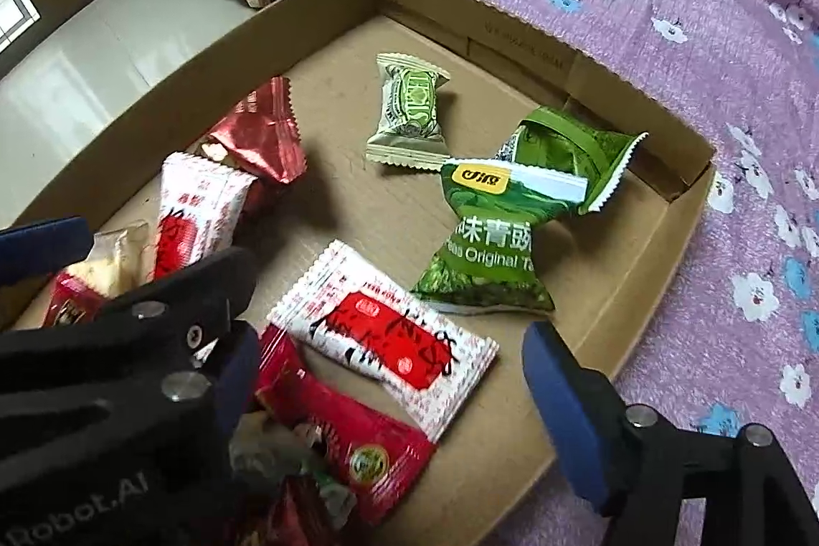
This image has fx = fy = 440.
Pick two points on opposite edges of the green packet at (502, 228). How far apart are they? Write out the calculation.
True span ≈ 5.2 cm
Endpoints: (482, 311), (518, 164)
Span in the image = √((518 − 482)² + (311 − 164)²) = 151 px
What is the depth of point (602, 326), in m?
0.144
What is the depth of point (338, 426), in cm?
12.2
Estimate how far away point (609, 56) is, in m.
0.211
